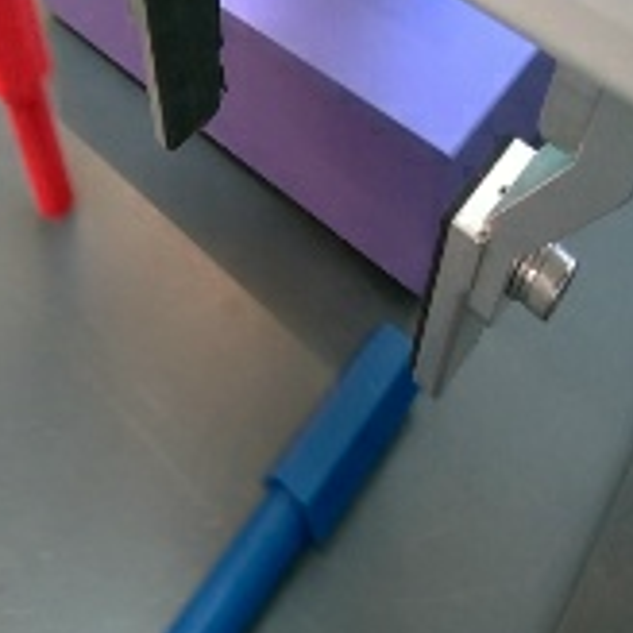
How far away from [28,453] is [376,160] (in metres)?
0.14

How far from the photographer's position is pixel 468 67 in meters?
0.21

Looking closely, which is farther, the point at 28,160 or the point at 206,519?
the point at 28,160

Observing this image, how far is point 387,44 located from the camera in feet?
0.69

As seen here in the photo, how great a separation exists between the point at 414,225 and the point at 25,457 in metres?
0.14

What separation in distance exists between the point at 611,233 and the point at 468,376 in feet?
0.28

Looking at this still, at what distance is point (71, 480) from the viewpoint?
18.5 centimetres

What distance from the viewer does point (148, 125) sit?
0.883 feet

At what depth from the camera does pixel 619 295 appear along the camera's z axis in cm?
23.6

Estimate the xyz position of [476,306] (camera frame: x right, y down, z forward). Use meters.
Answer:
(0.030, -0.001, 0.118)

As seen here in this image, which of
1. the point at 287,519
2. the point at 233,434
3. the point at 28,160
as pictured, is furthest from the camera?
the point at 28,160

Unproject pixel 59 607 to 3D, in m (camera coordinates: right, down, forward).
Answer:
(-0.074, 0.063, 0.165)

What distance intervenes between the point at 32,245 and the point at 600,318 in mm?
218

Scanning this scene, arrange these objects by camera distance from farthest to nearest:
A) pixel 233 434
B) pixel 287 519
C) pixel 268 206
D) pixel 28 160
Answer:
pixel 268 206 → pixel 28 160 → pixel 233 434 → pixel 287 519

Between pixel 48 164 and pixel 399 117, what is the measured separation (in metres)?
0.13

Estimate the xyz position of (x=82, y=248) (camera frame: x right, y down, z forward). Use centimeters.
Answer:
(-9.2, -2.0, 23.2)

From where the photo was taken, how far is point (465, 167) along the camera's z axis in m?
0.20

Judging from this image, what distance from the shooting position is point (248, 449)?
0.19m

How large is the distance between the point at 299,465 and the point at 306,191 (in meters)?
0.09

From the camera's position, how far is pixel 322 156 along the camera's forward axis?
0.22 meters

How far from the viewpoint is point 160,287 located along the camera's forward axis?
0.735ft

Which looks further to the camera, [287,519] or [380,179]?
[380,179]

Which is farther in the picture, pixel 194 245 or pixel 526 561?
pixel 194 245
